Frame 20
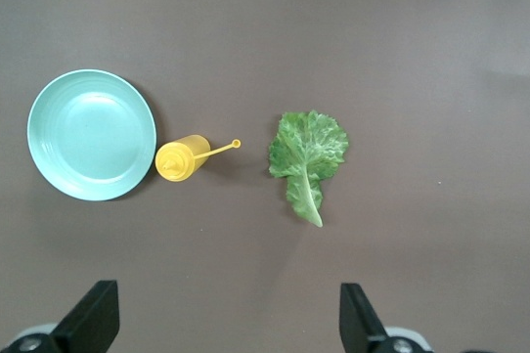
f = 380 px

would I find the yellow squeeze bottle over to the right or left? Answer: left
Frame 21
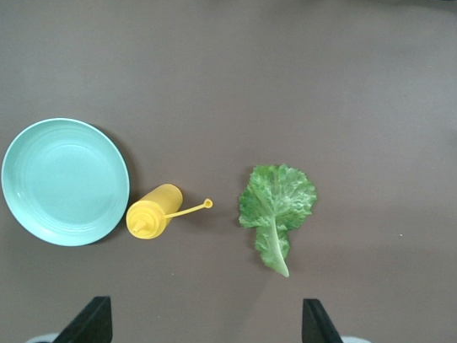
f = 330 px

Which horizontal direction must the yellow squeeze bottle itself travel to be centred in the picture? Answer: right
